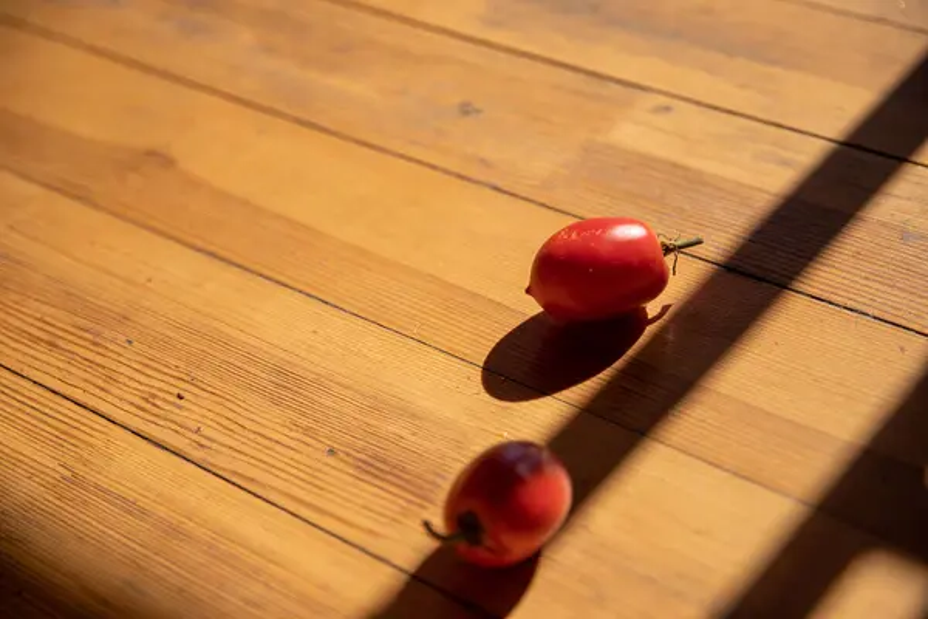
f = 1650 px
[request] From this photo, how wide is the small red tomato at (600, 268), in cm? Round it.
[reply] 3
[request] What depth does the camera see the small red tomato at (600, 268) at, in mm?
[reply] 561
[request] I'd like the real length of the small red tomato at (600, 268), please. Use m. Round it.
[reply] 0.06
